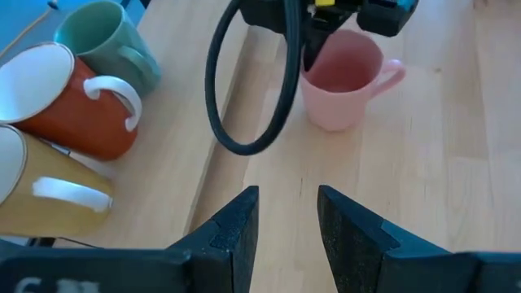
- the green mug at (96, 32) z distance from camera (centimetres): 33.0
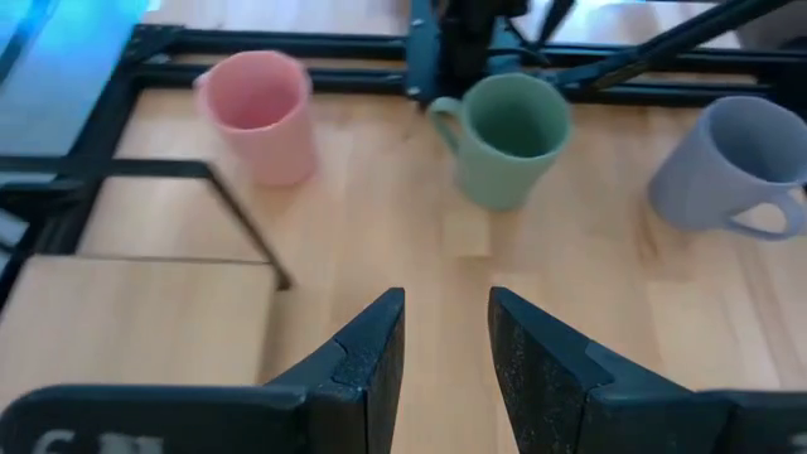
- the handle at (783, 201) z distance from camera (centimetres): 31.7
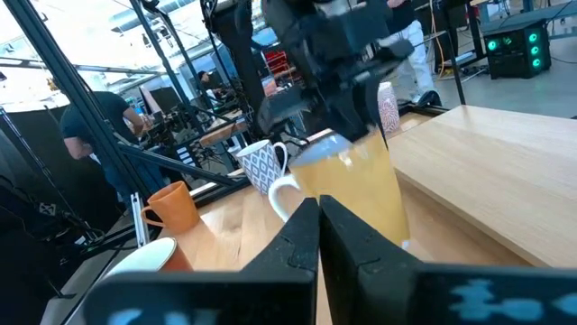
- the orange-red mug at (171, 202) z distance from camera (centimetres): 64.9
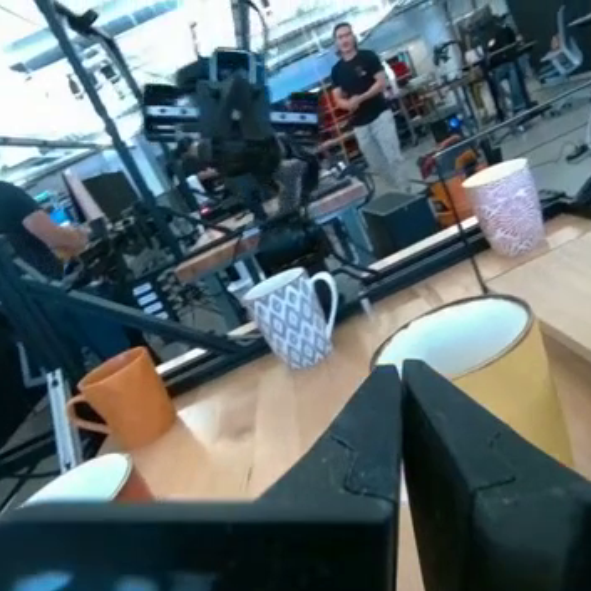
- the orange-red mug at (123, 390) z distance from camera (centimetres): 64.8
